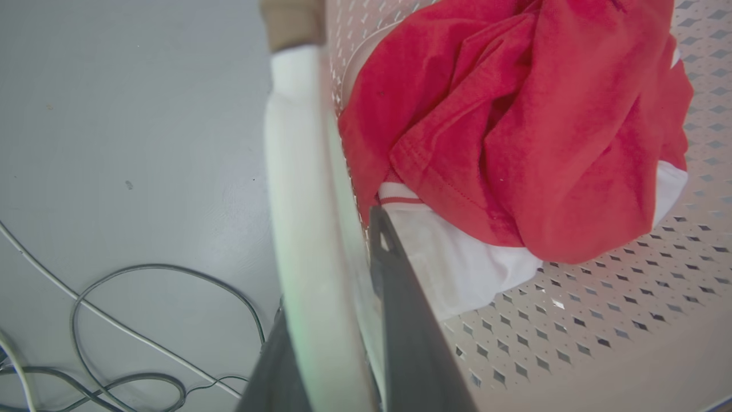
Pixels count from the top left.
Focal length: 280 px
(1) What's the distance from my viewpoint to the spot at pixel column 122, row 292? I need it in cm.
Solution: The spot at pixel column 122, row 292 sits about 39.2 cm away.
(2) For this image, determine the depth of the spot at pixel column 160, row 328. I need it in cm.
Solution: 41.1 cm from the camera.
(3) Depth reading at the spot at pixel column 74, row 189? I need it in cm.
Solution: It's about 35.9 cm away.
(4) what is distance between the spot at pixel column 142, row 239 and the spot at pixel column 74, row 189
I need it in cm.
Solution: It's about 10.9 cm.
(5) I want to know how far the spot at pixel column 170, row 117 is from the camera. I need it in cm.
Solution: About 34.2 cm from the camera.
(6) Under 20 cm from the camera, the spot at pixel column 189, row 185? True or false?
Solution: False
